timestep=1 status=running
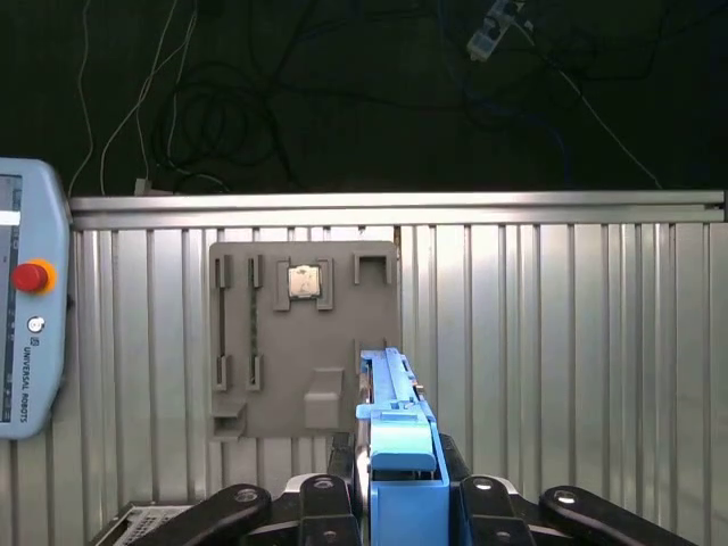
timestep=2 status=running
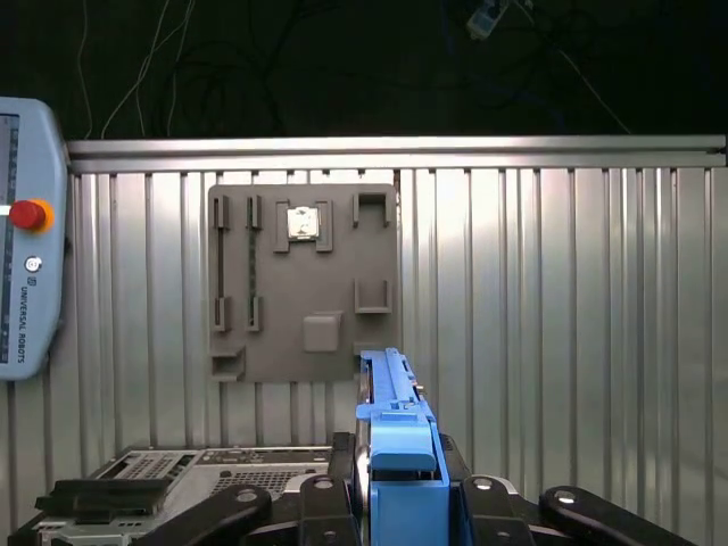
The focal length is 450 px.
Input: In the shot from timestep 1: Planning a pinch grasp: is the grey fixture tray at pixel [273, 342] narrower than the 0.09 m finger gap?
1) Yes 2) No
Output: 2) No
